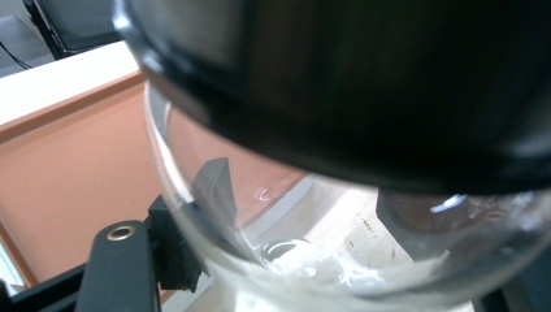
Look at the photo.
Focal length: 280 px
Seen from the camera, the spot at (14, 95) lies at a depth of 353 mm.
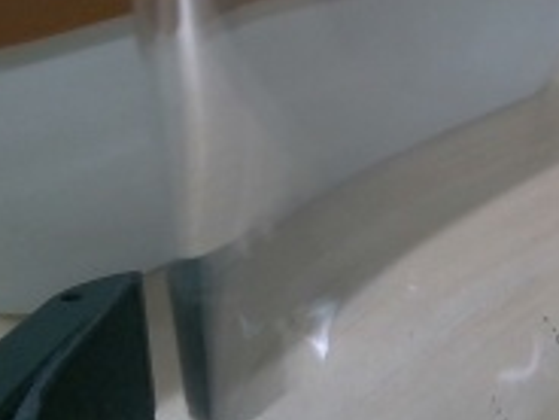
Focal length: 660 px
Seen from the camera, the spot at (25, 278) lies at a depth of 164 mm.
